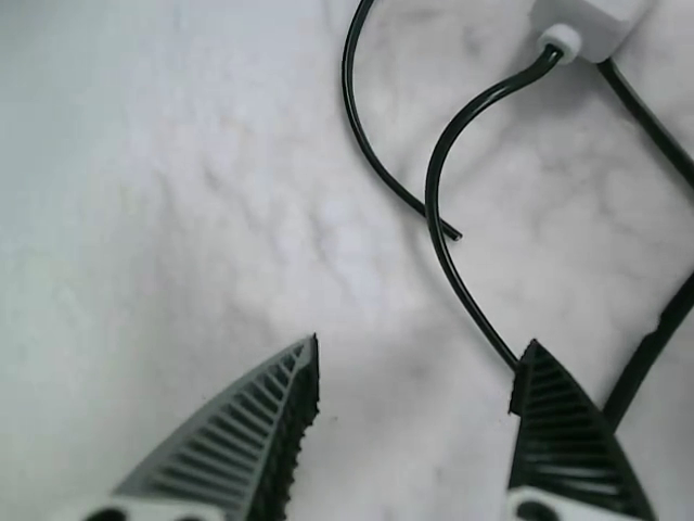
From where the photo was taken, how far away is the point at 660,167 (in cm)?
14.8

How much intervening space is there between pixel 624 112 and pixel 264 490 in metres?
0.149

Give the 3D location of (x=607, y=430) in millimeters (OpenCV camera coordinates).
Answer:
(48, 31, 91)

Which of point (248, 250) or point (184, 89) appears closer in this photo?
point (248, 250)

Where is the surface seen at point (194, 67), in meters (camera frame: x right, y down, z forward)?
(-0.065, -0.082, 0.208)

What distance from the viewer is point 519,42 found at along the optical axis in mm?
167

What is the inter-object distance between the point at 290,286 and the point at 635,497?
124mm

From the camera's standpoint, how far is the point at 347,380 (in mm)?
166

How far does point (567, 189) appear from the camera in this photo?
0.155 m

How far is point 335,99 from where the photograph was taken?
0.609 ft

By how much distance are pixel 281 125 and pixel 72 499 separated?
0.550ft

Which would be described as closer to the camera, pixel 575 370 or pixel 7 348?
pixel 575 370

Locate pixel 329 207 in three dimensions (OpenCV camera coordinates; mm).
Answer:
(-7, -19, 179)

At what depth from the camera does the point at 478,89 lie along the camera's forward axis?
0.169 meters

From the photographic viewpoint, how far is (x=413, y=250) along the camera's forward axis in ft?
0.547

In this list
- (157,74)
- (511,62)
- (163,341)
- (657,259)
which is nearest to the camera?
(657,259)

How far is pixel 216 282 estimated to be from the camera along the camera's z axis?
188 mm

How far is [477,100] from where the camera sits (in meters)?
0.147

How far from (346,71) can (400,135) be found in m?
0.032

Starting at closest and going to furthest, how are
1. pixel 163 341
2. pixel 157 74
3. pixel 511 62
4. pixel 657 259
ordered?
pixel 657 259
pixel 511 62
pixel 163 341
pixel 157 74

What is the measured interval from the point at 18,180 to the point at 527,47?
0.741ft

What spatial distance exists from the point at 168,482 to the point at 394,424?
9.0 centimetres

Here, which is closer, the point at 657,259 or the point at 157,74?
the point at 657,259
